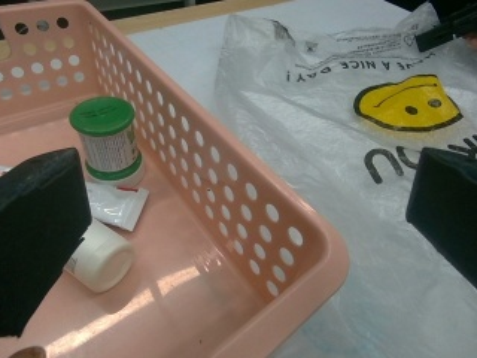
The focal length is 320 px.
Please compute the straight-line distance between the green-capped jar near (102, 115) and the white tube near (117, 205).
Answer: 0.058 m
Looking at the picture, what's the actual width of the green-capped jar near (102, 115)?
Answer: 0.032 m
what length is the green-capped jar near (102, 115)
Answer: 0.059 m
